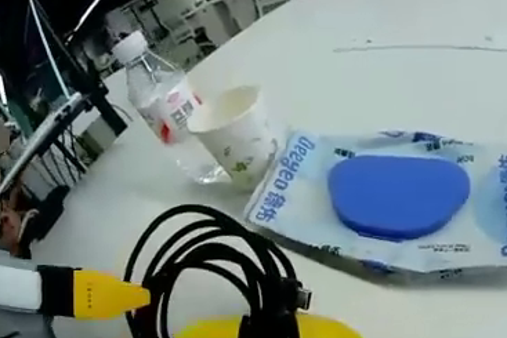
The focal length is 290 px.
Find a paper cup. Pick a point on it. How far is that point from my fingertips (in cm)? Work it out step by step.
Where the fingertips would meet: pixel (290, 305), depth ≈ 12.8 cm
Paper cup: pixel (230, 123), depth ≈ 21.7 cm
Forward = object depth - fingertip depth = 21.7 - 12.8 = 8.9 cm
Right of the fingertips ≈ -3.9 cm
Down from the fingertips ≈ -10.4 cm
Straight-line distance = sqrt(forward^2 + right^2 + down^2) = sqrt(8.9^2 + (-3.9)^2 + (-10.4)^2) = 14.2 cm
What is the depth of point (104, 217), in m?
0.385
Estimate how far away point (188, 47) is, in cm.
437.2
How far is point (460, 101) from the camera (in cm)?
23.8
